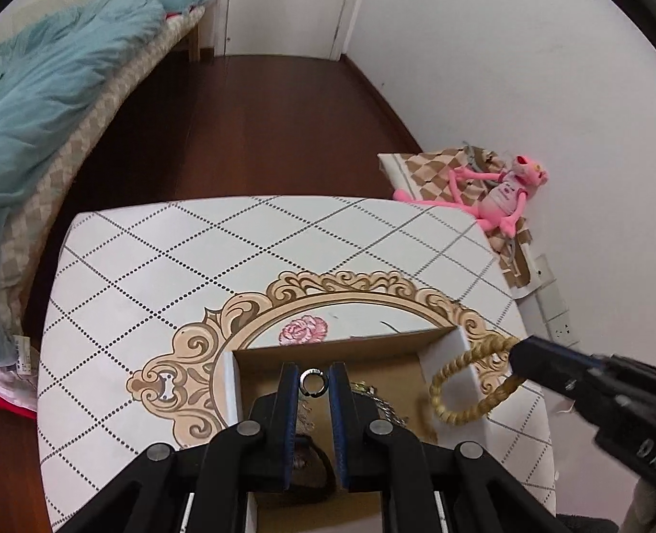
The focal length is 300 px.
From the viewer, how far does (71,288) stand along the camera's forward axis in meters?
0.22

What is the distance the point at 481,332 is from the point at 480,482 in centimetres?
29.1

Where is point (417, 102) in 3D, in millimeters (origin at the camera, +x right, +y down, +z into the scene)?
(416, -759, 1158)

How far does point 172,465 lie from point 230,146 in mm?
1176

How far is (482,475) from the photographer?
0.170 ft

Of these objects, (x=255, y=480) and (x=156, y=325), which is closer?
(x=255, y=480)

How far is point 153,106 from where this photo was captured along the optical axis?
114.3cm

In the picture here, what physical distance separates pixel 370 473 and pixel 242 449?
3.5 centimetres

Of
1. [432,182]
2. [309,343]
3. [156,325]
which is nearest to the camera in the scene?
[309,343]

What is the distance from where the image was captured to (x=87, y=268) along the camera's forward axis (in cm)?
23.5

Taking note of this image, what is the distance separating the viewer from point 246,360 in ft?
0.61

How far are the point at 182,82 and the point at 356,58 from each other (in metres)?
1.16

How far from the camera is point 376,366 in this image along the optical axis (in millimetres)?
252

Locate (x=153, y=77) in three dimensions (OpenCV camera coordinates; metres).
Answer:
(-1.066, -1.241, 1.336)

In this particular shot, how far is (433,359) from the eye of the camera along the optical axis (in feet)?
0.79

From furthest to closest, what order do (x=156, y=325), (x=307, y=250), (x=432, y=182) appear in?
1. (x=432, y=182)
2. (x=307, y=250)
3. (x=156, y=325)

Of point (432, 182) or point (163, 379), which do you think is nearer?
point (163, 379)

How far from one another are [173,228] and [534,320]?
88.4 centimetres

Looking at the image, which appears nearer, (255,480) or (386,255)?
(255,480)

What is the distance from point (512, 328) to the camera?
31.9 cm

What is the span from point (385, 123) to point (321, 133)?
16.65 inches

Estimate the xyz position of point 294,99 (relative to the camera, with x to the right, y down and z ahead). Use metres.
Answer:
(-0.162, -0.881, 1.365)

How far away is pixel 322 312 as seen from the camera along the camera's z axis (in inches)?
10.74
